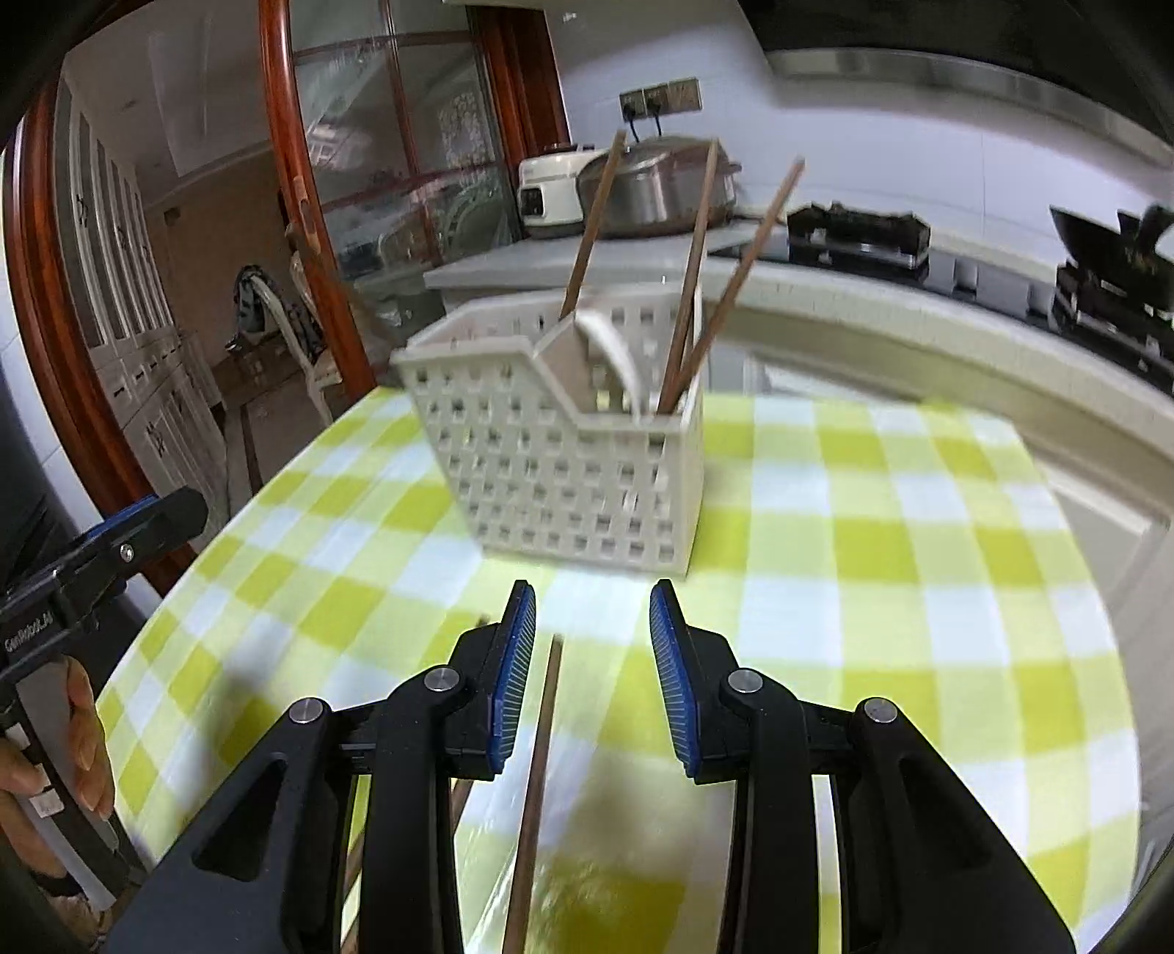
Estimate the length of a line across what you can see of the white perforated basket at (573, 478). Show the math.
Physical span ≈ 16.3 cm
Opposite edges: (544, 294), (557, 561)
Apparent span = sqrt((557 - 544)^2 + (561 - 294)^2) = 267 px
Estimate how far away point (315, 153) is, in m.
0.762
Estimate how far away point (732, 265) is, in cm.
49.7
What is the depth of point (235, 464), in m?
2.440
